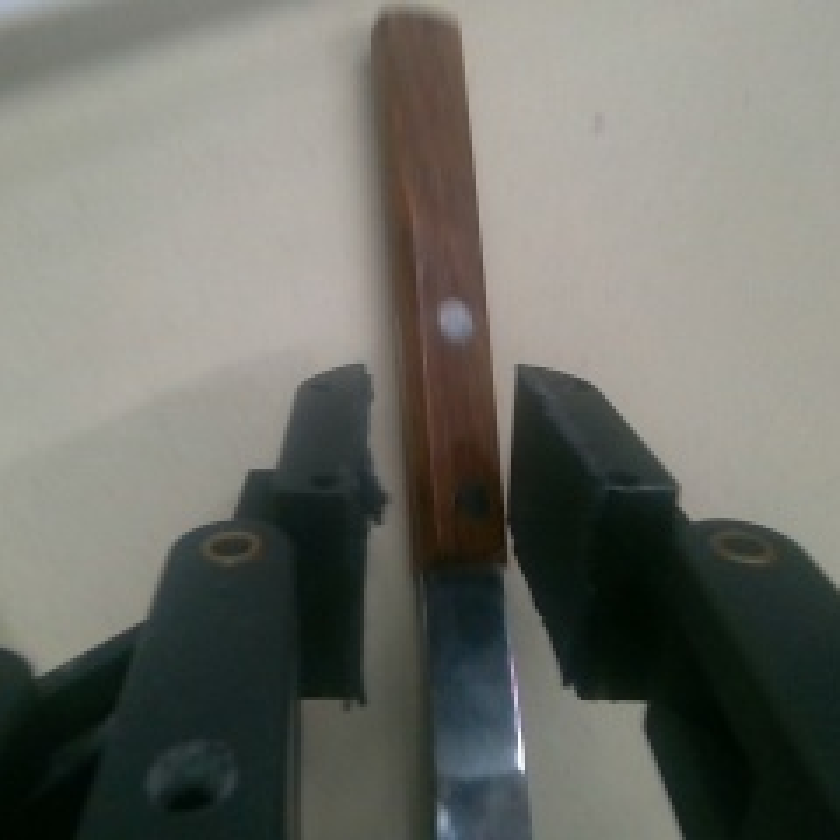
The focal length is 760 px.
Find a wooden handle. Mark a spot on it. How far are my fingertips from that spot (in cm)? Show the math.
Where the fingertips would meet: pixel (431, 433), depth ~ 11.2 cm
Wooden handle: pixel (418, 40), depth ~ 12.0 cm
Forward = object depth - fingertip depth = 12.0 - 11.2 = 0.8 cm
Right of the fingertips ~ -0.1 cm
Down from the fingertips ~ -6.2 cm
Distance = sqrt(forward**2 + right**2 + down**2) = sqrt(0.8**2 + (-0.1)**2 + (-6.2)**2) = 6.3 cm
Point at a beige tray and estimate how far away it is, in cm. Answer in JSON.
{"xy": [50, 236], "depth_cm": 11.3}
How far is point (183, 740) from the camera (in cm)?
5.0
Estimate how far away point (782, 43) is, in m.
0.178
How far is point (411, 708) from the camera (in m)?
0.102
